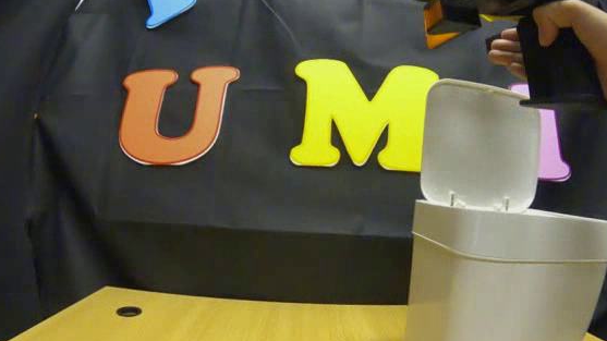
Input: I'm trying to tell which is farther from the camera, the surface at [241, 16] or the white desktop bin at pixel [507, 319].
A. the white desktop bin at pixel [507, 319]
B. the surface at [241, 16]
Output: B. the surface at [241, 16]
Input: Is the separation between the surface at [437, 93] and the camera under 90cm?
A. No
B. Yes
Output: B. Yes
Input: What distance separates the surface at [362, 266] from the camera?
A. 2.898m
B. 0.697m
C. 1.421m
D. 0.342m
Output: B. 0.697m
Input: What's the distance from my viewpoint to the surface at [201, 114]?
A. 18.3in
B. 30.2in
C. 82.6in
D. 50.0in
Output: B. 30.2in
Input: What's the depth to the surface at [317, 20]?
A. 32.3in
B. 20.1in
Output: A. 32.3in
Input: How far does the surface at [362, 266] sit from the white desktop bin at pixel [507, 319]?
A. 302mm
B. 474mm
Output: B. 474mm
